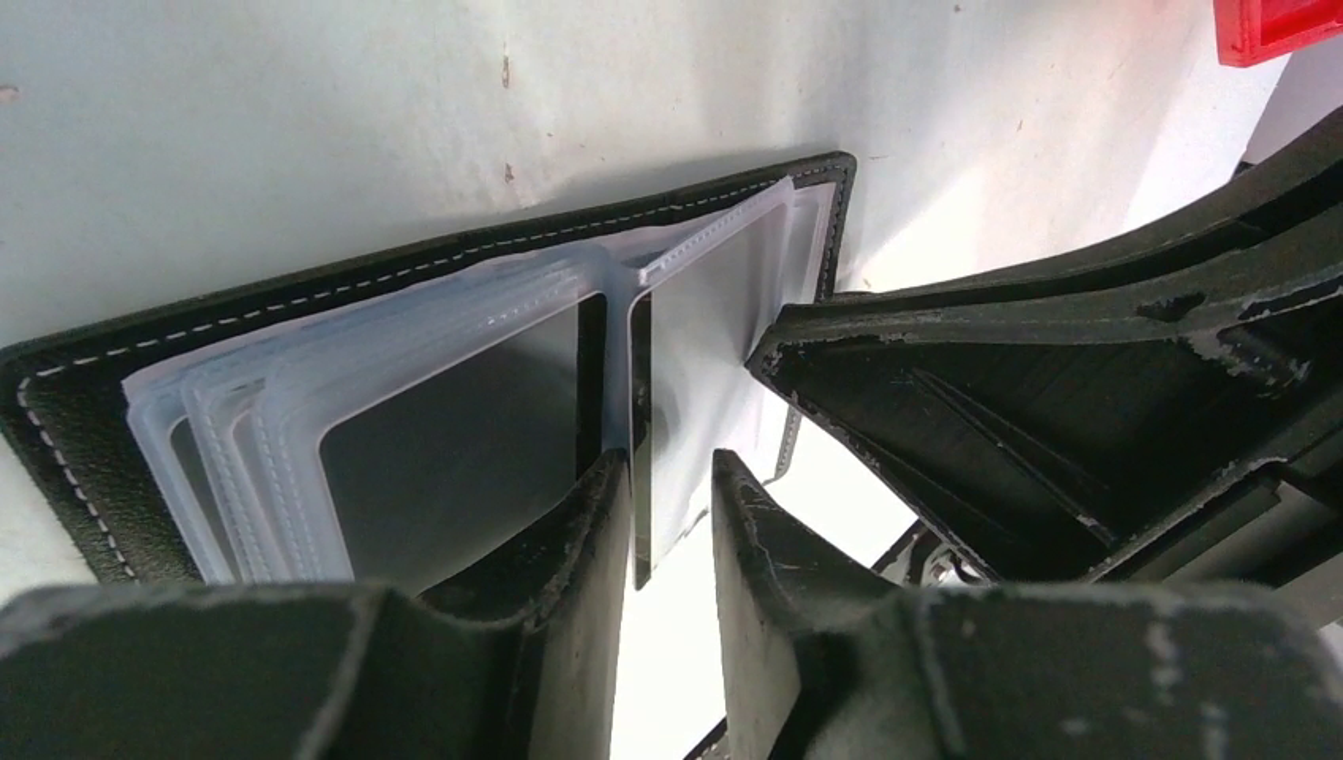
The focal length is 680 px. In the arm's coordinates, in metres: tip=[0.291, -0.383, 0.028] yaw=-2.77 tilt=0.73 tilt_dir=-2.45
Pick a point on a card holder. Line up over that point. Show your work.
Card holder: pixel (65, 426)
Going straight down, the gripper lands at: (645, 444)
Error right in the picture ≈ -0.083 m
Error up in the picture ≈ 0.054 m
Picture right, in the arm's axes = (cos(yaw), sin(yaw)) = (cos(-2.77), sin(-2.77)) = (-0.932, -0.363)
Picture up, in the arm's axes = (-sin(yaw), cos(yaw)) = (0.363, -0.932)
Move = error right × picture right + error up × picture up = -0.083 × (-0.932, -0.363) + 0.054 × (0.363, -0.932) = (0.097, -0.020) m
Target = tip + move = (0.291, -0.383) + (0.097, -0.020) = (0.388, -0.403) m
Distance to move = √(0.097² + (-0.020)²) = 0.099 m
Lined up before moving (within 0.02 m)? 0.099 ≥ 0.02, so no
